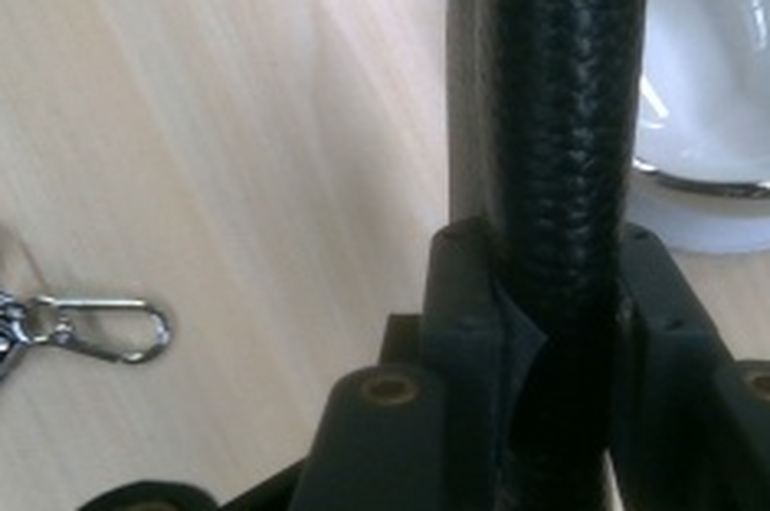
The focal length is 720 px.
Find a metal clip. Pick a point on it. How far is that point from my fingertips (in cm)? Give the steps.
Where the fingertips would meet: pixel (530, 267), depth ~ 11.2 cm
Metal clip: pixel (57, 316), depth ~ 23.7 cm
Forward = object depth - fingertip depth = 23.7 - 11.2 = 12.5 cm
Right of the fingertips ~ -14.8 cm
Down from the fingertips ~ 2.4 cm
Distance = sqrt(forward**2 + right**2 + down**2) = sqrt(12.5**2 + (-14.8)**2 + 2.4**2) = 19.5 cm
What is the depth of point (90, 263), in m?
0.242
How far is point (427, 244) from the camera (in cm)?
26.4
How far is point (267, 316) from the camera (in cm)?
25.1
